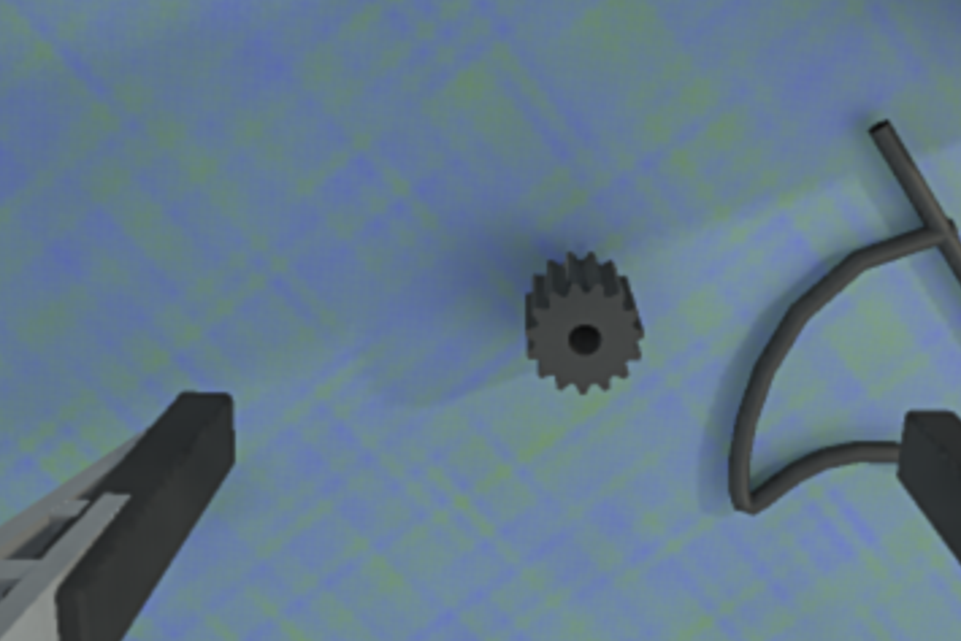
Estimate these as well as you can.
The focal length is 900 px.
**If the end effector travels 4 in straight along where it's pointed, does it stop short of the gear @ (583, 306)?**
nope

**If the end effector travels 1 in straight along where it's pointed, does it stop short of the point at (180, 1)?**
yep

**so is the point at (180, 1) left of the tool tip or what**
yep

